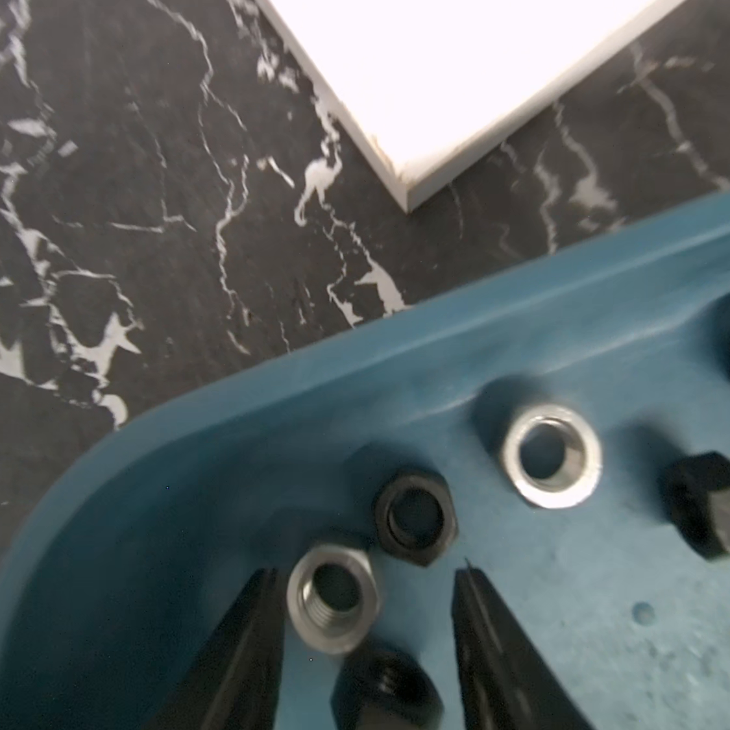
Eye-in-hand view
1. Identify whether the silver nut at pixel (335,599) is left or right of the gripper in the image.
left
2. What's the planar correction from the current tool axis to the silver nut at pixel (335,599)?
left: 10 millimeters, down: 25 millimeters
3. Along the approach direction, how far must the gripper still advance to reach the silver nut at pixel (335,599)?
15 millimeters
